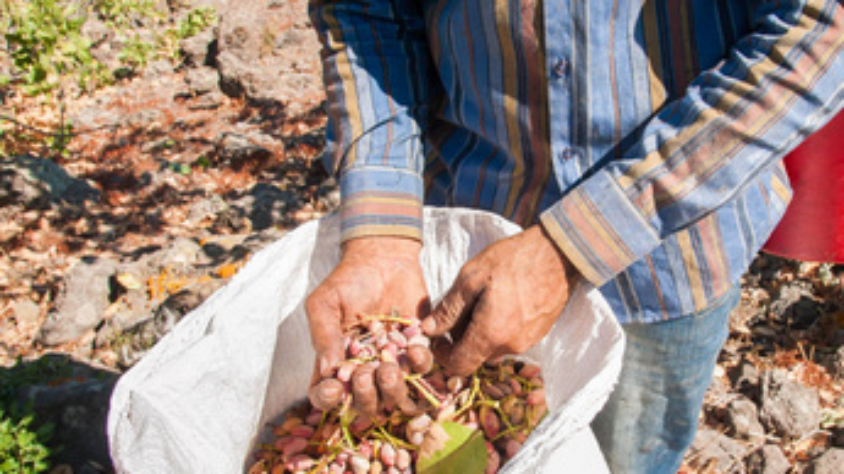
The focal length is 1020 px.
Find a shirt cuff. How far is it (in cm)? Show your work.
Location: (600, 228)
Endpoints: (558, 201), (639, 257)
Apparent size = sqrt((639 - 558)^2 + (257 - 201)^2) = 98 px
True size: about 9.1 cm
Distance from the camera = focal length * true size / apparent size = 1020 * 9.1 / 98 = 94.7 cm
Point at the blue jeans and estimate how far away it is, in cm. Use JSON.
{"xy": [656, 421], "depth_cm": 119.8}
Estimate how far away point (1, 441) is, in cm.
160.6
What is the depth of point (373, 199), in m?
1.052
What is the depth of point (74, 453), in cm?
171.6
